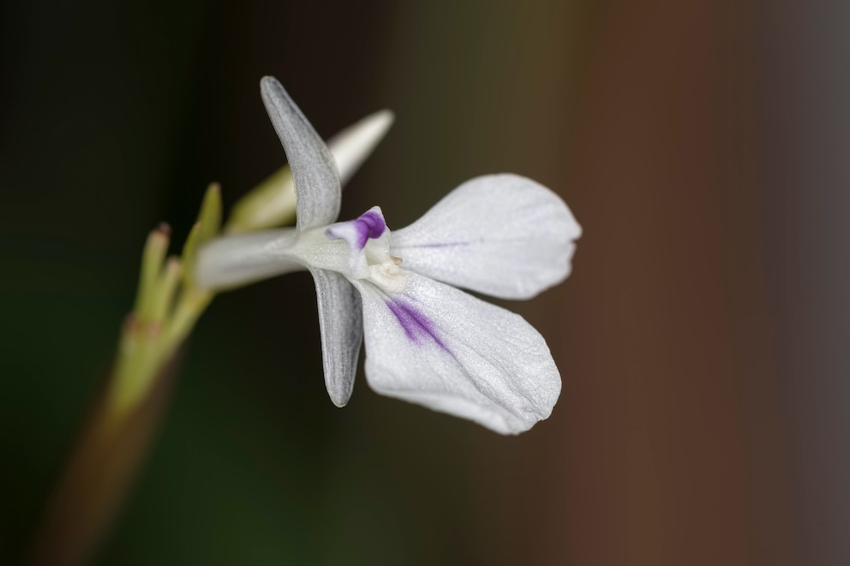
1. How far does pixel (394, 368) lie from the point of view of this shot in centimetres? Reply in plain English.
Around 8.5 cm.
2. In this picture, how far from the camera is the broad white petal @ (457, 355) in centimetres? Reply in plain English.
The camera is 9.0 cm from the broad white petal @ (457, 355).
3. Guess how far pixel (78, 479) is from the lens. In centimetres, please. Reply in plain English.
It's roughly 11.3 cm from the lens.
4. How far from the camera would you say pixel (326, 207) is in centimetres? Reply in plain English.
It's 9.2 cm away.
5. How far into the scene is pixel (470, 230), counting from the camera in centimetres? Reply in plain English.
That's 9.7 cm.
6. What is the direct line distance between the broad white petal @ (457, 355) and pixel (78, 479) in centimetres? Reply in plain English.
Roughly 4.0 cm in a straight line.
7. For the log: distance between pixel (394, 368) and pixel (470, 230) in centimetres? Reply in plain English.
~1.6 cm
